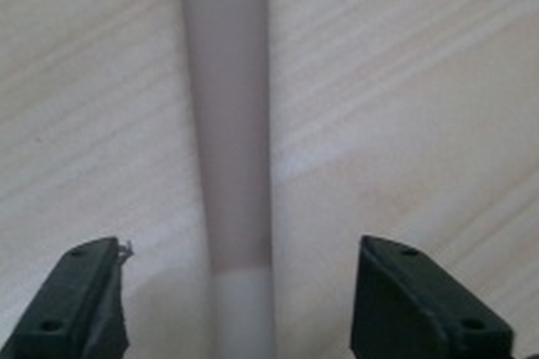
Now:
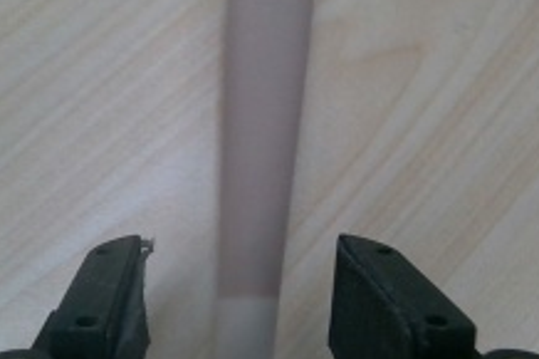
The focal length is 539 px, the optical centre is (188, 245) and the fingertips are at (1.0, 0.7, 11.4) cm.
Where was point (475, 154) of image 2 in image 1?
out of view
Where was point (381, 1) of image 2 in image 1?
out of view
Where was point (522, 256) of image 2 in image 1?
out of view
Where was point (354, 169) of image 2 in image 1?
out of view
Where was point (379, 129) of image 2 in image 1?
out of view
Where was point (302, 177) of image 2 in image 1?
[495, 161]
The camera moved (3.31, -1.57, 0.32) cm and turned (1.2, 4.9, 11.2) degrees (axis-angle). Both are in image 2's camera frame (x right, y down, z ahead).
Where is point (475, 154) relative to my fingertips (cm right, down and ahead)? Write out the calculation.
In image 1: out of view, so can't triangulate
Depth ≈ 14.6 cm
Right of the camera = (x − centre x) × depth / focal length = (475 − 188) × 14.6 / 539 = 7.8 cm
Down from the camera = (y − centre y) × depth / focal length = (154 − 245) × 14.6 / 539 = -2.5 cm
Offset = (right, down, depth) − fingertips = (7.8, -2.5, 14.6) − (1.0, 0.7, 11.4) = (6.8, -3.2, 3.2) cm
Between the fingers? no
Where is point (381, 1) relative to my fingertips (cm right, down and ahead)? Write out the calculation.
In image 1: out of view, so can't triangulate
Depth ≈ 15.4 cm
Right of the camera = (x − centre x) × depth / focal length = (381 − 188) × 15.4 / 539 = 5.5 cm
Down from the camera = (y − centre y) × depth / focal length = (1 − 245) × 15.4 / 539 = -7.0 cm
Offset = (right, down, depth) − fingertips = (5.5, -7.0, 15.4) − (1.0, 0.7, 11.4) = (4.5, -7.7, 4.0) cm
Between the fingers? no
